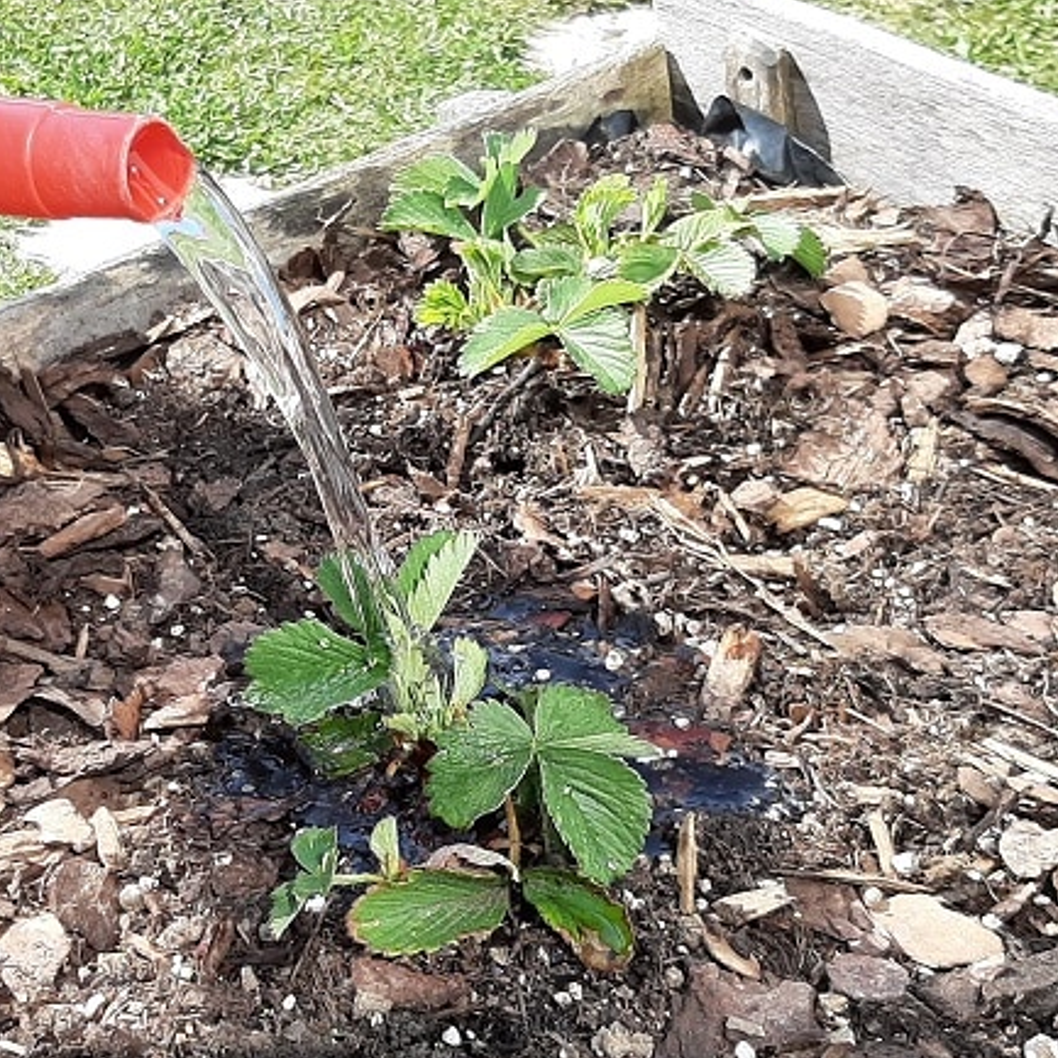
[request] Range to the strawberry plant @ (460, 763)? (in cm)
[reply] Measured from the camera, the strawberry plant @ (460, 763) is 105.8 centimeters away.
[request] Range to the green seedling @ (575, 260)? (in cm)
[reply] Measured from the camera, the green seedling @ (575, 260) is 134.6 centimeters away.
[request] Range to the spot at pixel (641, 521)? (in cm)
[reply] Measured from the camera, the spot at pixel (641, 521) is 125.3 centimeters away.
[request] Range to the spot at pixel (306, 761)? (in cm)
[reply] Measured from the camera, the spot at pixel (306, 761) is 113.5 centimeters away.
